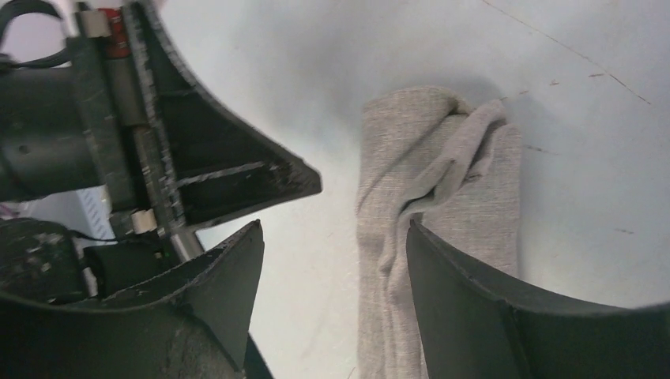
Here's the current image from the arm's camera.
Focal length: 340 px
Between the surface at (138, 151) and the surface at (201, 294), the distance is 9.1 cm.
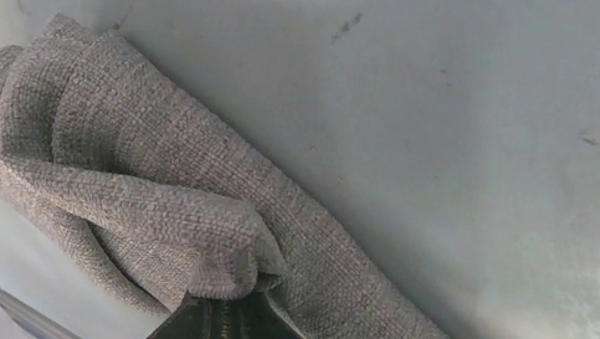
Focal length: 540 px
Between the surface at (439, 97) and the surface at (459, 334), the distance is 6.2 cm.
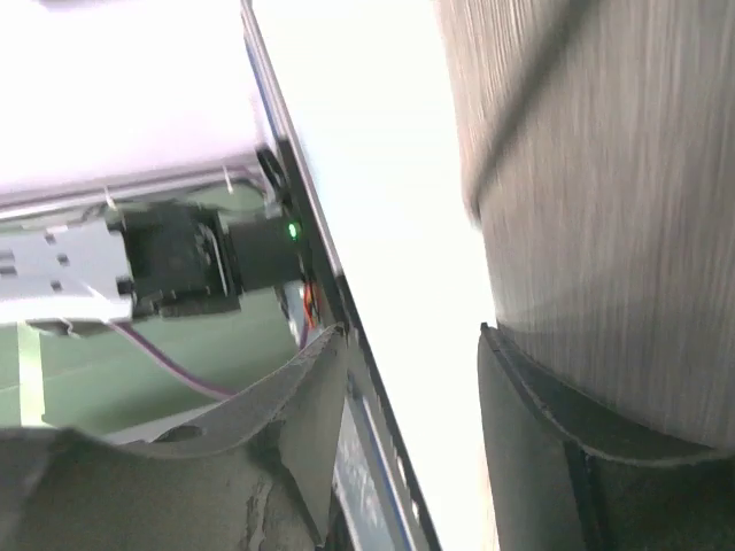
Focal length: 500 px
Between the surface at (391, 285) and the surface at (536, 297), the distance is 13.6 cm.
